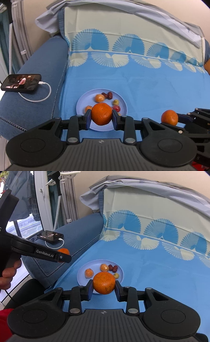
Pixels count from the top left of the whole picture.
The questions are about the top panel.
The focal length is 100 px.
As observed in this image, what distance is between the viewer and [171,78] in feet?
1.914

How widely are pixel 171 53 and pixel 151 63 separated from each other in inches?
13.25

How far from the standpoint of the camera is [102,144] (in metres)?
0.054

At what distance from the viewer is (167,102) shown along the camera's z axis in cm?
43.4

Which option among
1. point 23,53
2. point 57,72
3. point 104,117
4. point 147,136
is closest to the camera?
point 147,136

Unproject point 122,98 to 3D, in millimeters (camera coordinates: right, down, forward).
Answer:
(85, 46, 415)

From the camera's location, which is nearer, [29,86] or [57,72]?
[29,86]

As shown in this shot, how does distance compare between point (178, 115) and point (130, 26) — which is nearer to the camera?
point (178, 115)

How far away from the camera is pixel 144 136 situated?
74mm

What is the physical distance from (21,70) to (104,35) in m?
0.562

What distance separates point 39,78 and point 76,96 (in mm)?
200

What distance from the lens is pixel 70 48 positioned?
62.0 cm

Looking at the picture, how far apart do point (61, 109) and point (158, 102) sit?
0.462 metres

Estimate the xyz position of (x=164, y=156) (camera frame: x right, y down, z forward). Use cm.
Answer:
(3.5, 3.8, 3.6)

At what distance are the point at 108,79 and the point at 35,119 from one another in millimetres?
419

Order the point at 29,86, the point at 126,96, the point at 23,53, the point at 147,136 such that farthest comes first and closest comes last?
the point at 23,53 → the point at 126,96 → the point at 29,86 → the point at 147,136

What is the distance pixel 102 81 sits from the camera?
1.715 feet

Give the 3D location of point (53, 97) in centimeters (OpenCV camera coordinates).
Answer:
(-19.0, 3.7, 35.3)

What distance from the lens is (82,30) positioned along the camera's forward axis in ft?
1.894

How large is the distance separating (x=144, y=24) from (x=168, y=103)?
59.9 cm

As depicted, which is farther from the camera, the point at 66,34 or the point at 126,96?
the point at 66,34

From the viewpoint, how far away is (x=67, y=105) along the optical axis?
387 mm

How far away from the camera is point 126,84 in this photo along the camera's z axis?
517 mm
